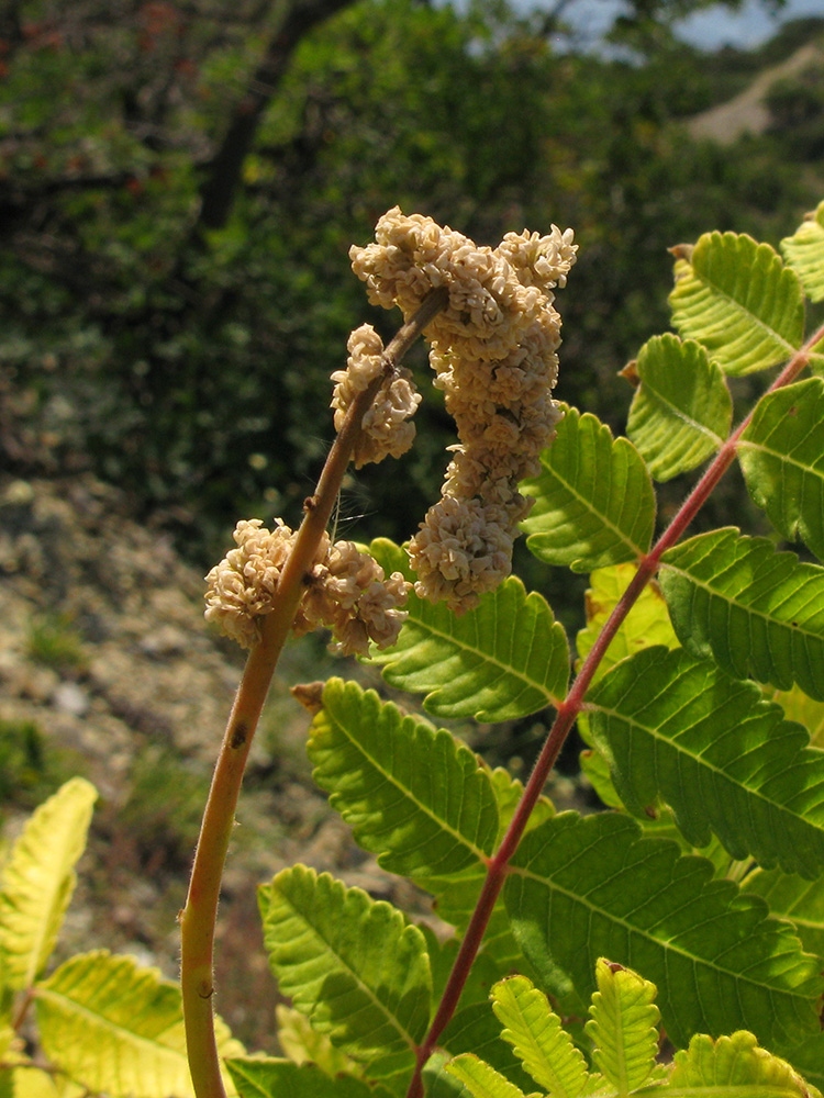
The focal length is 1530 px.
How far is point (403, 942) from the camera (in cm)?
26.9
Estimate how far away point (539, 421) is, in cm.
22.1
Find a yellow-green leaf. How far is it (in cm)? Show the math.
Location: (738, 302)
Opposite edges: (694, 247), (783, 359)
Span in the image = √((783 − 694)² + (359 − 247)²) = 143 px
Real span ≈ 2.8 cm
Depth = focal length × real span ÷ span in the image = 1530 × 2.8 ÷ 143 = 30.0 cm
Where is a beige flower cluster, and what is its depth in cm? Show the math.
Location: (478, 381)
Opposite edges: (468, 239), (475, 602)
Span in the image = √((475 − 468)² + (602 − 239)²) = 363 px
Real span ≈ 5.2 cm
Depth = focal length × real span ÷ span in the image = 1530 × 5.2 ÷ 363 = 21.9 cm
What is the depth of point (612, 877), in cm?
25.9
